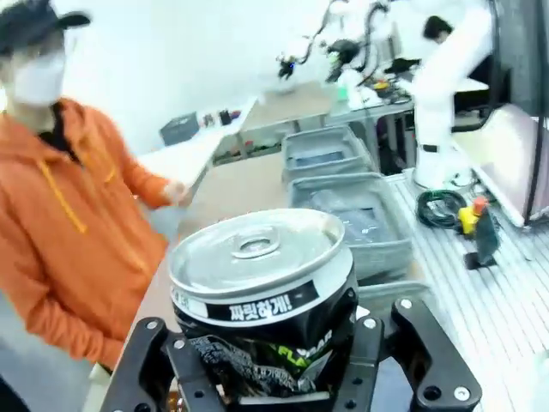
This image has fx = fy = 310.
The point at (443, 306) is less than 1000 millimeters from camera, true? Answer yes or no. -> Yes
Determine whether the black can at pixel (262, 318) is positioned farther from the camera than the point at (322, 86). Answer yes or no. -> No
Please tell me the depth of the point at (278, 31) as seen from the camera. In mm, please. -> 2964 millimeters
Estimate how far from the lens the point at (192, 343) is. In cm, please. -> 9.6 centimeters
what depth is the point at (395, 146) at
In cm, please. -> 245.4 centimeters
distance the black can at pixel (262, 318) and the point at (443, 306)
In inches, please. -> 25.9 inches
